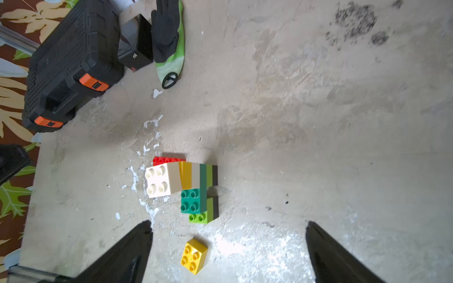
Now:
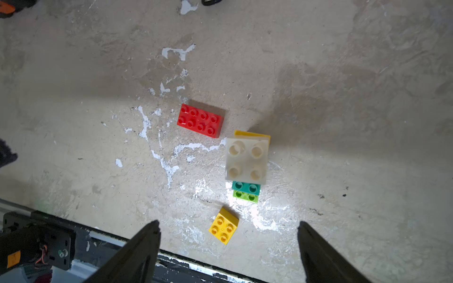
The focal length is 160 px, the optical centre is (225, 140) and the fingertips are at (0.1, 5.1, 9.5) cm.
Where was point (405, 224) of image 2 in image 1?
[348, 218]
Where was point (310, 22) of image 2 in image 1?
[230, 79]
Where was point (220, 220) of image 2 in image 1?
[187, 249]
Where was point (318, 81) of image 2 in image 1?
[243, 115]
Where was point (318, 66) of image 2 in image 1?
[241, 105]
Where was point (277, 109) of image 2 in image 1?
[220, 142]
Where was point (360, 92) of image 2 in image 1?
[274, 114]
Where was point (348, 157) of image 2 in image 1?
[281, 167]
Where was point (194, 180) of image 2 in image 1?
[170, 218]
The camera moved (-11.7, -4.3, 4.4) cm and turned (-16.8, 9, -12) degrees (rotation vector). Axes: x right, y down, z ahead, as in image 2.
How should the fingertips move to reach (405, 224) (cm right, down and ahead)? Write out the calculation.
In image 1: (348, 218)
Lens distortion: small
Without the rotation = (348, 218) rotated by (16.8, -9, 12) degrees = (292, 179)
Disparity in x = 292 - 405 = -113 px
Pixels from centre = 292 - 225 = 67 px
Depth = (focal length * move right - pixels from centre * move ahead) / disparity = (160 * (-11.7) - 67 * 4.4) / (-113) = (-1872 - 294.8) / (-113) = -2166.8 / (-113) = 19.2 cm
Right of the camera: about 21.8 cm
Down from the camera: about 9.4 cm
Offset = (right, down, depth) - fingertips = (21.8, 9.4, 19.2) - (0.1, 5.1, 9.5) = (21.7, 4.3, 9.7) cm
Between the fingers? no
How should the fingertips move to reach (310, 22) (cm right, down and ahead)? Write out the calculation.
In image 1: (230, 79)
Lens distortion: small
Without the rotation = (230, 79) rotated by (16.8, -9, 12) degrees = (224, 17)
Disparity in x = 224 - 310 = -86 px
Pixels from centre = 224 - 225 = -1 px
Depth = (focal length * move right - pixels from centre * move ahead) / disparity = (160 * (-11.7) - (-1) * 4.4) / (-86) = (-1872 - (-4.4)) / (-86) = -1867.6 / (-86) = 21.7 cm
Right of the camera: about 11.7 cm
Down from the camera: about -15.0 cm
Offset = (right, down, depth) - fingertips = (11.7, -15.0, 21.7) - (0.1, 5.1, 9.5) = (11.6, -20.1, 12.2) cm
Between the fingers? no
